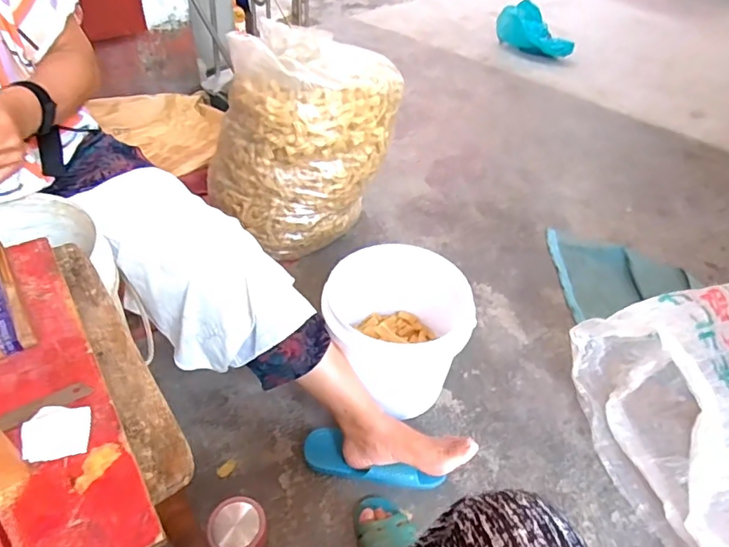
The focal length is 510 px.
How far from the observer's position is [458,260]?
124.0 cm

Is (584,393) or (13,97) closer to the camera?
(13,97)

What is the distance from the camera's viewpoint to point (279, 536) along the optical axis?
757 mm

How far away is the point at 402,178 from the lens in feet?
4.736

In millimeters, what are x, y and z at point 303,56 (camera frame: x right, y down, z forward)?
(-118, -421, 968)

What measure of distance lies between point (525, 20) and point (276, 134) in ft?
5.642

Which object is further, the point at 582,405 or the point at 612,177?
the point at 612,177

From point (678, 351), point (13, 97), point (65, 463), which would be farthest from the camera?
point (678, 351)

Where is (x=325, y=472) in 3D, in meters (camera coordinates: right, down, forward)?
(-0.063, 0.321, 0.825)

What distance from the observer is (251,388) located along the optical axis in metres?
0.934

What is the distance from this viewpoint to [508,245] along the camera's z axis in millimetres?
1263

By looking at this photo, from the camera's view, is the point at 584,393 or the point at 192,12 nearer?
the point at 584,393

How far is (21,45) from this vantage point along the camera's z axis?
0.680 meters

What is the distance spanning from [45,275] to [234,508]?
0.343 m

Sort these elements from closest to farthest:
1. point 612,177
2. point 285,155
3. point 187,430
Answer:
point 187,430 → point 285,155 → point 612,177

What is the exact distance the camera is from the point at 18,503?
353 mm

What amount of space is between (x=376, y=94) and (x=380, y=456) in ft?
2.232

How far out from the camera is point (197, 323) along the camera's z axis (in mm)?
802

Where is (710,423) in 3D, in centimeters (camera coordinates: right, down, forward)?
(49.7, 21.5, 73.0)

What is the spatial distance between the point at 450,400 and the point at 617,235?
74.2 centimetres

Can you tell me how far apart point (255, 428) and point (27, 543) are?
1.837 feet

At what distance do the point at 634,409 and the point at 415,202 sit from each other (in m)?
0.731

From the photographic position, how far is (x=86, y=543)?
0.340 meters
